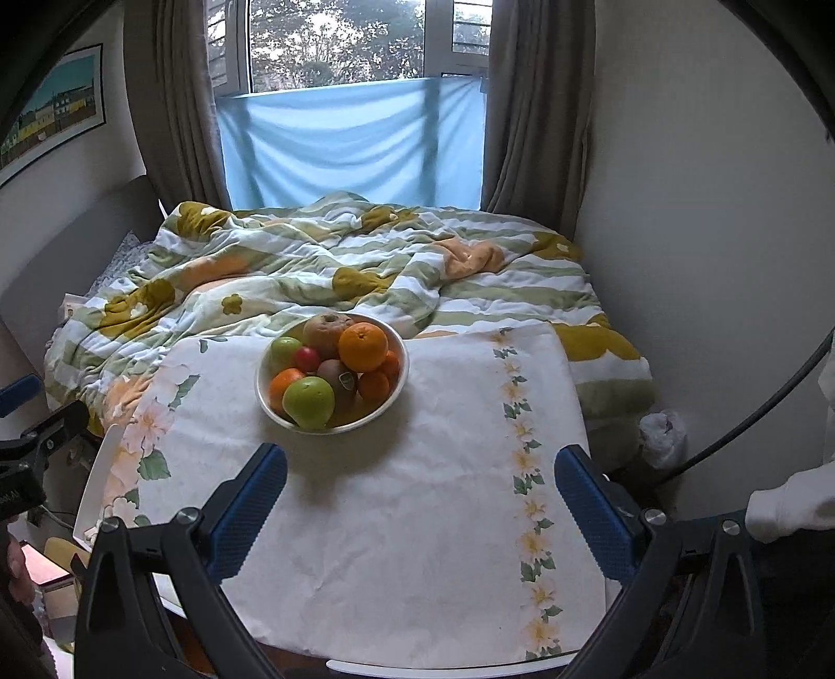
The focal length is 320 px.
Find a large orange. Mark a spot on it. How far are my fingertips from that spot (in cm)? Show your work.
Where the fingertips would meet: pixel (420, 445), depth ~ 12.9 cm
Large orange: pixel (364, 342), depth ~ 36.4 cm
Ahead = object depth - fingertip depth = 36.4 - 12.9 = 23.5 cm
Right of the fingertips ~ -6.3 cm
Down from the fingertips ~ -5.3 cm
Straight-line distance = sqrt(ahead**2 + right**2 + down**2) = sqrt(23.5**2 + (-6.3)**2 + (-5.3)**2) = 24.9 cm
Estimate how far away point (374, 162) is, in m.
1.320
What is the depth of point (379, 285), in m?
0.813
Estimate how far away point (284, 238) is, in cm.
94.4
